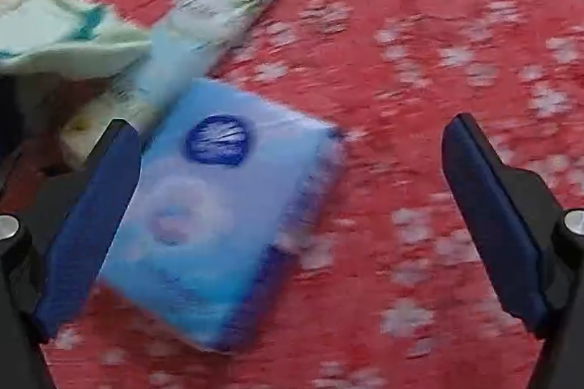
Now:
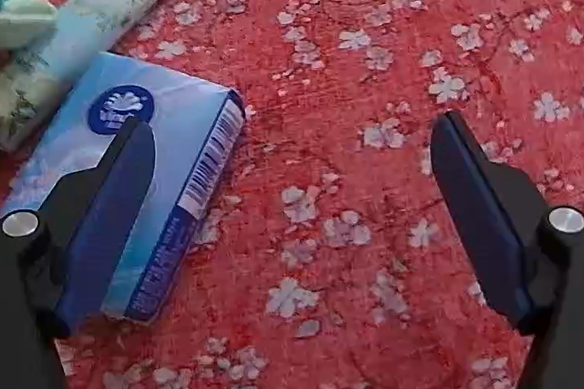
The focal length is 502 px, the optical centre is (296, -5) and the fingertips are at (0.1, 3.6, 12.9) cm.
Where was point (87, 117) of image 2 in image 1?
[181, 147]
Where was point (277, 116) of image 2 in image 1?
[385, 137]
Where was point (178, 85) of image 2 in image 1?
[274, 120]
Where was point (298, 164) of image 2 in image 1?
[409, 185]
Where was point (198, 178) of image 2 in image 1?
[292, 214]
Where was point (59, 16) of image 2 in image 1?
[153, 42]
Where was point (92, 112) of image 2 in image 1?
[187, 143]
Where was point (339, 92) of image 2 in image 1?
[445, 110]
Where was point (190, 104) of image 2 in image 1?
[286, 140]
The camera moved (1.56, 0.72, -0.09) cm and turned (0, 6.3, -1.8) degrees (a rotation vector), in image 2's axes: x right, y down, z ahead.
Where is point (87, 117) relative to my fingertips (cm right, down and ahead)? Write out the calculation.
Match in image 1: (181, 147)
Lens distortion: too large to triangulate
Depth by eye ≈ 13.5 cm
Right of the camera ≈ -6.1 cm
Down from the camera ≈ 3.6 cm
Offset = (right, down, depth) − fingertips = (-6.1, 3.6, 13.5) − (0.1, 3.6, 12.9) = (-6.2, 0.0, 0.6) cm
If I closed now, would that point be between the fingertips? no
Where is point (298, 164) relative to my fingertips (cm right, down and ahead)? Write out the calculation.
Match in image 1: (409, 185)
Lens distortion: too large to triangulate
Depth by eye ≈ 14.2 cm
Right of the camera ≈ 0.1 cm
Down from the camera ≈ 5.0 cm
Offset = (right, down, depth) − fingertips = (0.1, 5.0, 14.2) − (0.1, 3.6, 12.9) = (0.0, 1.4, 1.3) cm
If I closed now, would that point be between the fingertips? maybe
